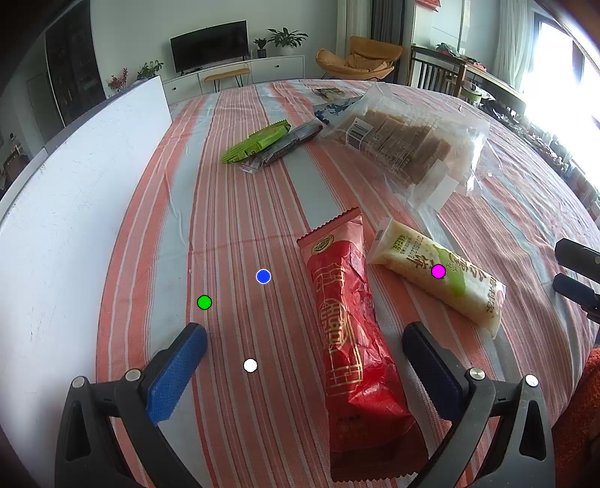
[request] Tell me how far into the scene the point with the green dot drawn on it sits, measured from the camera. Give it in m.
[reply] 0.120 m
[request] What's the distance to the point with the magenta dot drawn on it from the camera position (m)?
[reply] 0.111 m
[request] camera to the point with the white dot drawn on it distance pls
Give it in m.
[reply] 0.101 m
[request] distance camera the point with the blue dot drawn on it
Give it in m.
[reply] 0.130 m
